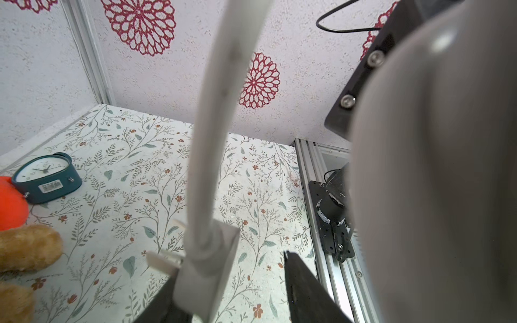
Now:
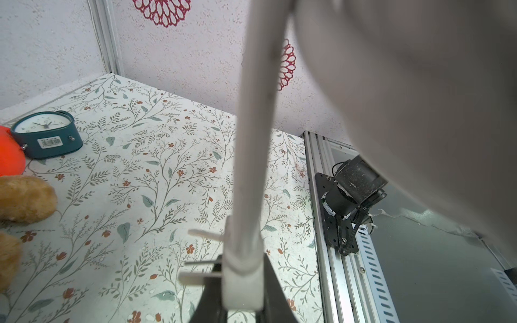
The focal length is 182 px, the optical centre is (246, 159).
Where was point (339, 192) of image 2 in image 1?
[331, 200]
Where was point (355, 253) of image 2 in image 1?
[352, 258]
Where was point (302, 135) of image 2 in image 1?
[293, 143]
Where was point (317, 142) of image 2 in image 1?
[308, 149]
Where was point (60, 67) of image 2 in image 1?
[52, 106]
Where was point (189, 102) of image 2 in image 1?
[181, 124]
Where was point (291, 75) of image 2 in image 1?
[276, 89]
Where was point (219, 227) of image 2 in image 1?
hidden
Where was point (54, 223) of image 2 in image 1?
[62, 266]
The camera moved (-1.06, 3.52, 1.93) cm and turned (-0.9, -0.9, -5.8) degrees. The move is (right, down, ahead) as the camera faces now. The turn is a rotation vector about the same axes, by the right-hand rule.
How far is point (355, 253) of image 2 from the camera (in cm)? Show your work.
In image 1: (352, 258)
Lens distortion: small, but non-square pixels can throw off triangulation
Depth ≈ 38.1 cm
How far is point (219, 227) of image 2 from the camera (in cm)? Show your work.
In image 1: hidden, so can't triangulate
Depth ≈ 34.6 cm
